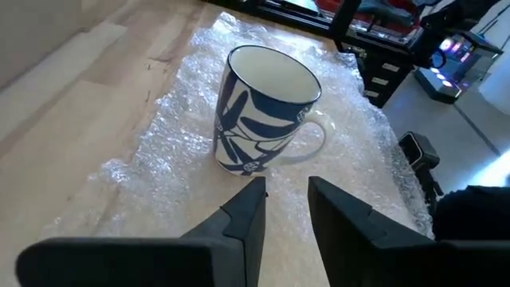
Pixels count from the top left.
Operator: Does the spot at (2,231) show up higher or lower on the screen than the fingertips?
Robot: Lower
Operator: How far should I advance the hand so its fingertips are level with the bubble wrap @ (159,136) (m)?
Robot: About 0.161 m
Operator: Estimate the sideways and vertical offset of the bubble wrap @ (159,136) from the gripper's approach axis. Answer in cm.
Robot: 11.3 cm left, then 2.7 cm down
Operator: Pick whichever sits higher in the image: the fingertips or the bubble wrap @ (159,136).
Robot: The bubble wrap @ (159,136)
